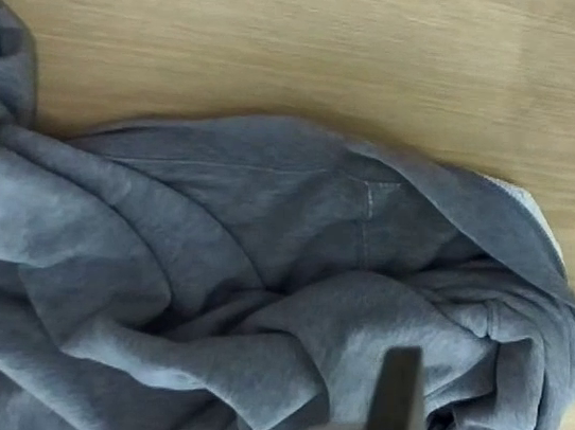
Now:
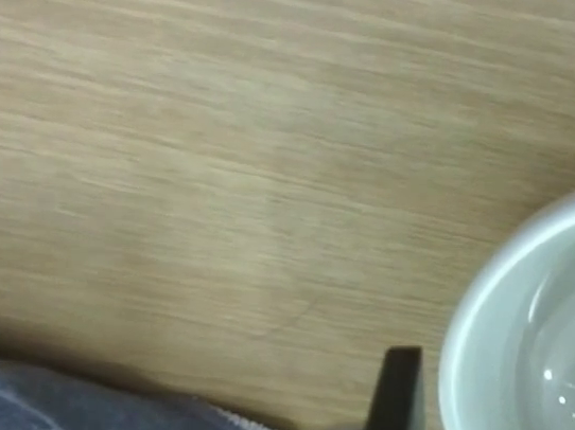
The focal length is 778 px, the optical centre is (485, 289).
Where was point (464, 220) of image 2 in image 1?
out of view
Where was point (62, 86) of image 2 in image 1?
out of view
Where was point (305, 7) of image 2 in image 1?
out of view
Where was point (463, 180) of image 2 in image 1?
out of view
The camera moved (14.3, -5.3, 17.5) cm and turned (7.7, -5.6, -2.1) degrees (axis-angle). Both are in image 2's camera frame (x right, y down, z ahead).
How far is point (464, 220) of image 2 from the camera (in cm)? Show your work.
Same point in image 1: out of view, so can't triangulate
Depth by eye ≈ 27.4 cm
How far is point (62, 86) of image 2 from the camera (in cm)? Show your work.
Same point in image 1: out of view, so can't triangulate
Depth by eye ≈ 25.5 cm
